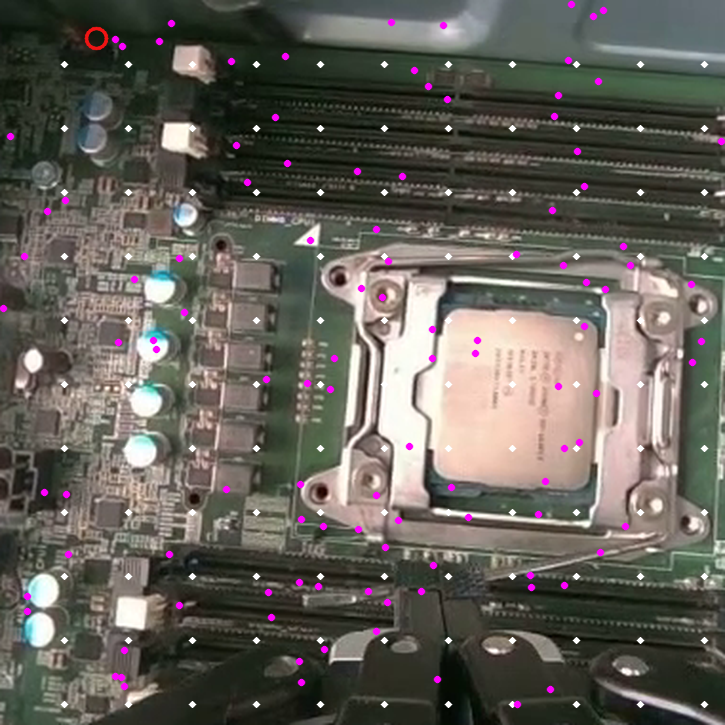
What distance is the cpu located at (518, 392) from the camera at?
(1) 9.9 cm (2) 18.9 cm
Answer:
2
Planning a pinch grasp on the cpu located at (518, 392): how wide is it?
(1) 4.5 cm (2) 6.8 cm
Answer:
1
